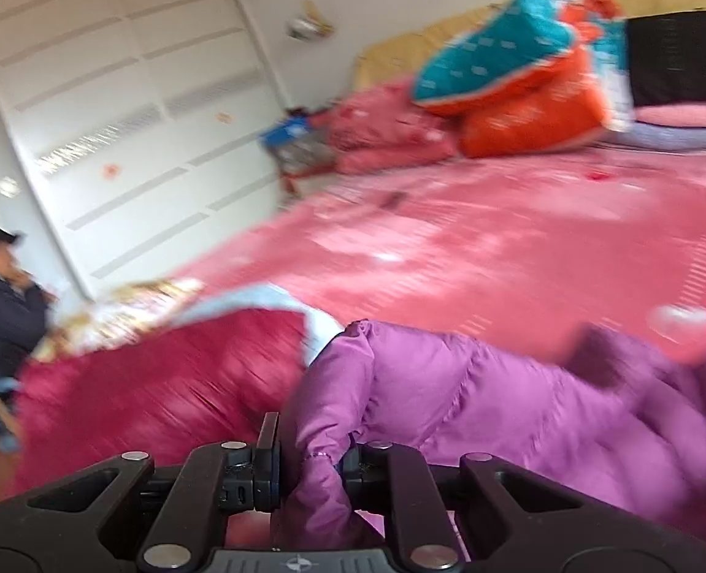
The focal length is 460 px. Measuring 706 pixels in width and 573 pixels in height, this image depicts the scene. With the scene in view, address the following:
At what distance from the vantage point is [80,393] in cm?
52.8

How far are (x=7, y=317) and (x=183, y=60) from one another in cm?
188.0

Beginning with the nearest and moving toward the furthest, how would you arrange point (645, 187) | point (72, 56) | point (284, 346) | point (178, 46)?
point (284, 346)
point (645, 187)
point (72, 56)
point (178, 46)

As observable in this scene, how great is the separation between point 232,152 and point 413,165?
1.39 meters

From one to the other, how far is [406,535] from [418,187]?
1.37 m

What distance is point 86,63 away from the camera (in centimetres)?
203.3

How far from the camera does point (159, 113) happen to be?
233.8cm

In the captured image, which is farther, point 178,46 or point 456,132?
point 178,46

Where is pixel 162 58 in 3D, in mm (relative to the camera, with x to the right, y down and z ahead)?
(-1081, -1372, 2311)

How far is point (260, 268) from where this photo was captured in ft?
3.81

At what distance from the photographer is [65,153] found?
2.03 m

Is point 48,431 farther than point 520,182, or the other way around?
point 520,182

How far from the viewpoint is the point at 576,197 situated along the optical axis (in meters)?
0.93

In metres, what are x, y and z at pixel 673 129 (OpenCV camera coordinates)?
(0.875, -0.446, 0.981)

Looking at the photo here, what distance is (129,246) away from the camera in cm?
229.5

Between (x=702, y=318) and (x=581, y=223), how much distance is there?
382mm

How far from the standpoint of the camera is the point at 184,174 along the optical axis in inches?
97.06
